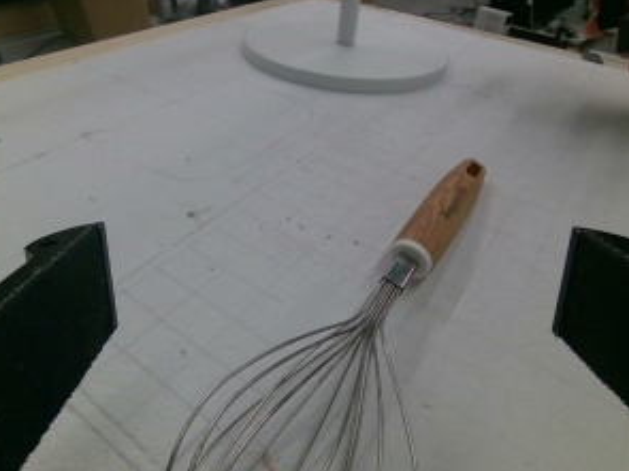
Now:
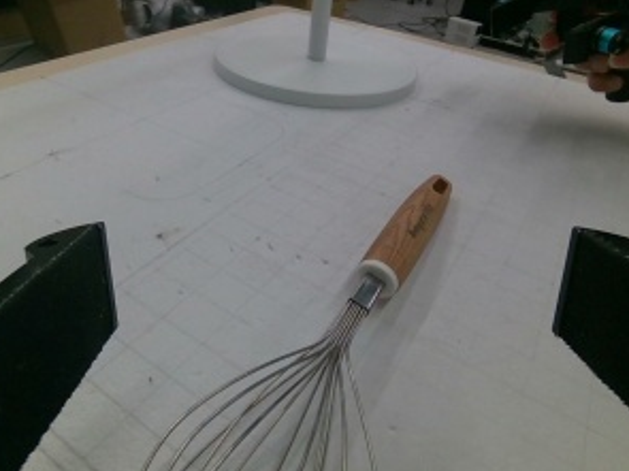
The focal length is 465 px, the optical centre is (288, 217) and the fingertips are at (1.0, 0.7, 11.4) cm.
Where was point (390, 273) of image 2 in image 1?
[424, 253]
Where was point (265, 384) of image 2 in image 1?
[298, 358]
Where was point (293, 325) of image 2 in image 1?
[325, 303]
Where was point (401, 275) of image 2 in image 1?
[435, 256]
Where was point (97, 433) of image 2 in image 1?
[131, 401]
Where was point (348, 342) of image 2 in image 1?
[382, 319]
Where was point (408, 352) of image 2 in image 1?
[441, 333]
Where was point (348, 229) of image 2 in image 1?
[379, 211]
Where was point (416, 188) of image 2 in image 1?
[449, 171]
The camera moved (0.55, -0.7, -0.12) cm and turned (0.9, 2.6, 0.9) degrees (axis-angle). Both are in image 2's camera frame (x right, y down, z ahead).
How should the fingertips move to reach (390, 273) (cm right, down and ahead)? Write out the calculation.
In image 1: (424, 253)
Lens distortion: small
Corrected for the turn = (424, 253) rotated by (-0.9, -2.6, -0.9) degrees = (402, 258)
Disparity in y = 258 − 273 = -15 px
Pixels from centre = 258 − 217 = 41 px
Depth = (focal length × move down − pixels from centre × move ahead) / disparity = (465 × (-0.7) − 41 × (-0.12)) / (-15) = (-325.5 − (-4.92)) / (-15) = -320.58 / (-15) = 21.4 cm
Right of the camera = (x − centre x) × depth / focal length = (390 − 288) × 21.4 / 465 = 4.7 cm
Down from the camera = (y − centre y) × depth / focal length = (273 − 217) × 21.4 / 465 = 2.6 cm
Offset = (right, down, depth) − fingertips = (4.7, 2.6, 21.4) − (1.0, 0.7, 11.4) = (3.7, 1.9, 10.0) cm
If I closed now, would that point be between the fingertips? no
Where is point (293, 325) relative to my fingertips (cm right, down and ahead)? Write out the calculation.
In image 1: (325, 303)
Lens distortion: small
Corrected for the turn = (325, 303) rotated by (-0.9, -2.6, -0.9) degrees = (305, 310)
Disparity in y = 310 − 325 = -15 px
Pixels from centre = 310 − 217 = 93 px
Depth = (focal length × move down − pixels from centre × move ahead) / disparity = (465 × (-0.7) − 93 × (-0.12)) / (-15) = (-325.5 − (-11.16)) / (-15) = -314.34 / (-15) = 21.0 cm
Right of the camera = (x − centre x) × depth / focal length = (293 − 288) × 21.0 / 465 = 0.2 cm
Down from the camera = (y − centre y) × depth / focal length = (325 − 217) × 21.0 / 465 = 4.9 cm
Offset = (right, down, depth) − fingertips = (0.2, 4.9, 21.0) − (1.0, 0.7, 11.4) = (-0.8, 4.2, 9.6) cm
If I closed now, would that point be between the fingertips? no
